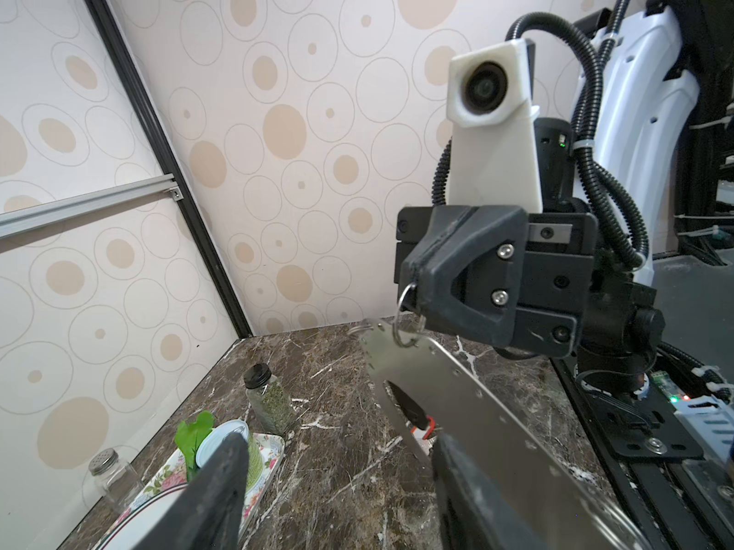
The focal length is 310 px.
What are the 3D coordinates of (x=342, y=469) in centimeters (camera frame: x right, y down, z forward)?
(-3.4, 24.2, 40.8)

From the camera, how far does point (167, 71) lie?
659 millimetres

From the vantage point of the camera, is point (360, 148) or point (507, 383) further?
point (360, 148)

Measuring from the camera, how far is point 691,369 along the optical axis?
416mm

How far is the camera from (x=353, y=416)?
0.484 metres

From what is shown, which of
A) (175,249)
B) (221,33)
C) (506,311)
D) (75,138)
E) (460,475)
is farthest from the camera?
(175,249)

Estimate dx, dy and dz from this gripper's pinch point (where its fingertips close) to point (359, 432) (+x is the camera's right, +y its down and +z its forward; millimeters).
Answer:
(-4, 166, 358)

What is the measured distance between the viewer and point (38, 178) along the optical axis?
0.477m

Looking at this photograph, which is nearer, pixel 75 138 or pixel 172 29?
pixel 75 138

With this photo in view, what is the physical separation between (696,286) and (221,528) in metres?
0.731

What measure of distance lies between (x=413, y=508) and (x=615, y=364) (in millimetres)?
267

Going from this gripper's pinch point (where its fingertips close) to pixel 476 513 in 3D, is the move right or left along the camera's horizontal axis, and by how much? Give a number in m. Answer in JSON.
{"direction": "right", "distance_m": 0.031}

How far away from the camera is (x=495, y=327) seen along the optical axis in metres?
0.150

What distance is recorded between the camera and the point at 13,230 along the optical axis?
0.415 m

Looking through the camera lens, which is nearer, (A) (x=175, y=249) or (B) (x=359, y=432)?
(B) (x=359, y=432)

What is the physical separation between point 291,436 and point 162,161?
2.227 ft

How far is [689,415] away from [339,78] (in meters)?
0.694

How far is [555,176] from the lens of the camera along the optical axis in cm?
22.6

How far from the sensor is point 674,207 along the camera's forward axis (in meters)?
0.620

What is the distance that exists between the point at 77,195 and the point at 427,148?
0.686 meters

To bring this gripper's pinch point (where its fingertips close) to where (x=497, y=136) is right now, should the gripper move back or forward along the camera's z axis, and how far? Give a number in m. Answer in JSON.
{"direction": "forward", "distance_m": 0.067}

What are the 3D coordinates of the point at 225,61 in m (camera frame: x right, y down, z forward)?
(-0.305, -0.429, 0.632)

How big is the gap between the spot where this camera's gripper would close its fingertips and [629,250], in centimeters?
29.6

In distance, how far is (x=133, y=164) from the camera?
2.150 feet

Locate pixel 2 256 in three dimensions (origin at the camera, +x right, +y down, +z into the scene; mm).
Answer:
(-565, -27, 421)

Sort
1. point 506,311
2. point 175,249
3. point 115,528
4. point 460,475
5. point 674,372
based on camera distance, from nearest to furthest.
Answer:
1. point 460,475
2. point 506,311
3. point 115,528
4. point 674,372
5. point 175,249
